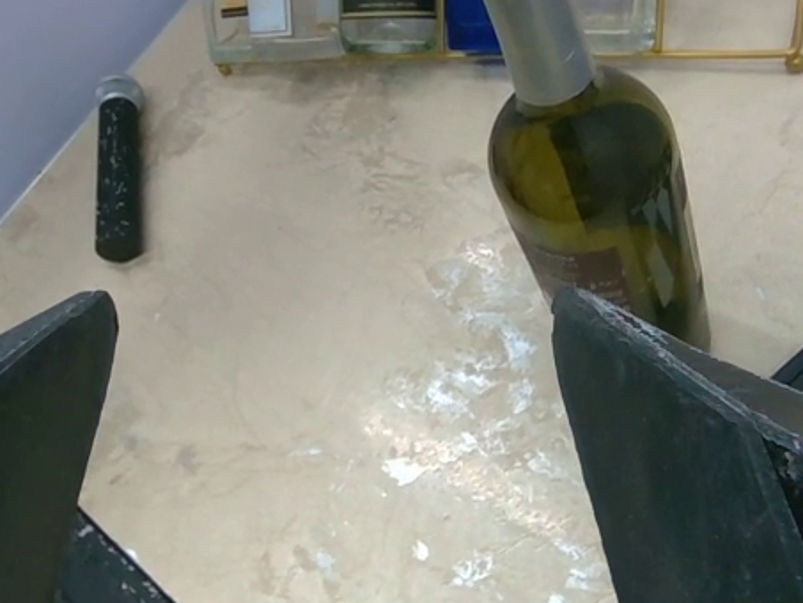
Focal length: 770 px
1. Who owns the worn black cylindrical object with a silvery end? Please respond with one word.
Unknown
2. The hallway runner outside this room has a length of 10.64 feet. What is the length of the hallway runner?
10.64 feet
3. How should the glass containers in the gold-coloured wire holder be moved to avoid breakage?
Gently, one at a time
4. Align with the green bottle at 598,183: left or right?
Right, that's it.
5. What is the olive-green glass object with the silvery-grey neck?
A bottle
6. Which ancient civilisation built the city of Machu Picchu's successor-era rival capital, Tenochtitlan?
The Aztecs
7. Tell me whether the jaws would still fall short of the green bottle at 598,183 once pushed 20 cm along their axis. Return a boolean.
False
